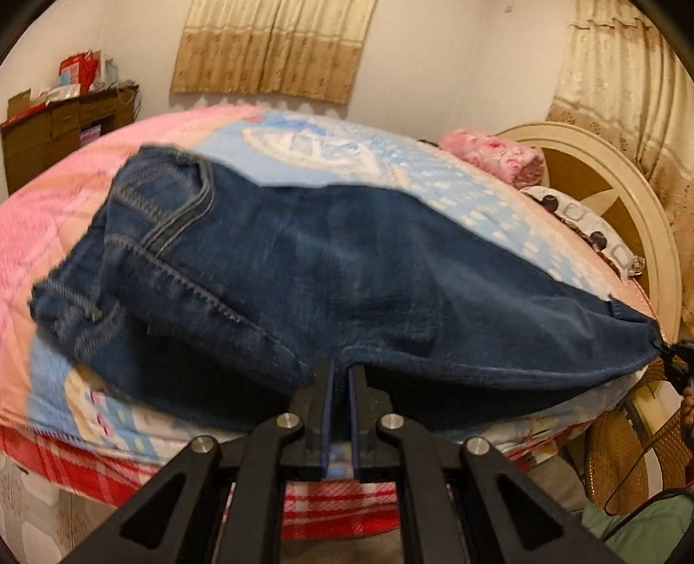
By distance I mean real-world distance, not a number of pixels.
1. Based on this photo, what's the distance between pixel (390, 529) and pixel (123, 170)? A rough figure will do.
Approx. 0.27 metres.
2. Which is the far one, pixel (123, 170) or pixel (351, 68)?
Pixel (351, 68).
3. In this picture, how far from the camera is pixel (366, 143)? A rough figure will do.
Approx. 0.76 metres.
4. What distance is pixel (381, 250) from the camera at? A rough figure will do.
Approx. 0.20 metres.
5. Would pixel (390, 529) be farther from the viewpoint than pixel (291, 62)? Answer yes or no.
No.
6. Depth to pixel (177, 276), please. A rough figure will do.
Approx. 0.10 metres.
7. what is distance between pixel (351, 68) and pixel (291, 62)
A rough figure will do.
Approx. 0.48 metres.
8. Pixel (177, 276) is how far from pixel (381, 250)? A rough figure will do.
Approx. 0.14 metres.
